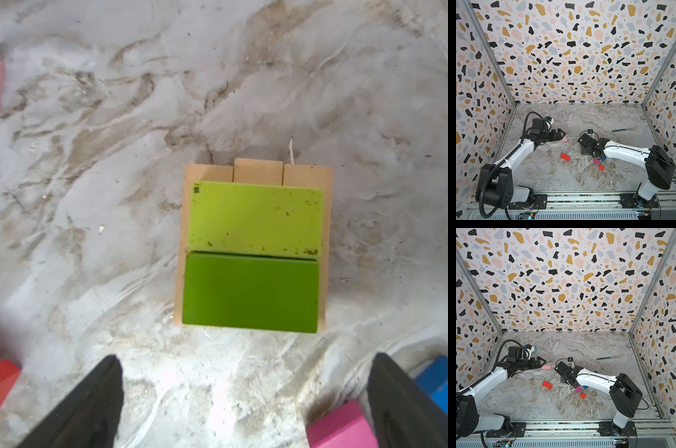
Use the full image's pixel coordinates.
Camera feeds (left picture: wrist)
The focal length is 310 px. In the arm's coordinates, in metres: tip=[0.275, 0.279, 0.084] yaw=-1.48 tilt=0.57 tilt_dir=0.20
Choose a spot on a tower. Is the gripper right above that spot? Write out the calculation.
Tower: at (251, 255)
Going straight down, the gripper lands at: (249, 326)
Offset right in the image ≈ 0.001 m
Offset up in the image ≈ 0.029 m
Image right, in the arm's axes = (cos(yaw), sin(yaw)) = (cos(-1.48), sin(-1.48)) = (0.091, -0.996)
Image up, in the arm's axes = (-sin(yaw), cos(yaw)) = (0.996, 0.091)
Move = offset right × image right + offset up × image up = 0.001 × (0.091, -0.996) + 0.029 × (0.996, 0.091) = (0.029, 0.002) m
New position = tip + move = (0.275, 0.279) + (0.029, 0.002) = (0.304, 0.281) m
Distance to move = √(0.029² + 0.002²) = 0.029 m
Lined up (within 0.02 m)? 0.029 ≥ 0.02, so no
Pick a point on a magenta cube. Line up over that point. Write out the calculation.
Magenta cube: at (342, 440)
Going straight down, the gripper lands at: (249, 326)
Offset right in the image ≈ 0.042 m
Offset up in the image ≈ -0.052 m
Image right, in the arm's axes = (cos(yaw), sin(yaw)) = (cos(-1.48), sin(-1.48)) = (0.091, -0.996)
Image up, in the arm's axes = (-sin(yaw), cos(yaw)) = (0.996, 0.091)
Move = offset right × image right + offset up × image up = 0.042 × (0.091, -0.996) + (-0.052) × (0.996, 0.091) = (-0.048, -0.047) m
New position = tip + move = (0.275, 0.279) + (-0.048, -0.047) = (0.227, 0.232) m
Distance to move = √((-0.048)² + (-0.047)²) = 0.067 m
Lined up before moving (within 0.02 m)? 0.067 ≥ 0.02, so no
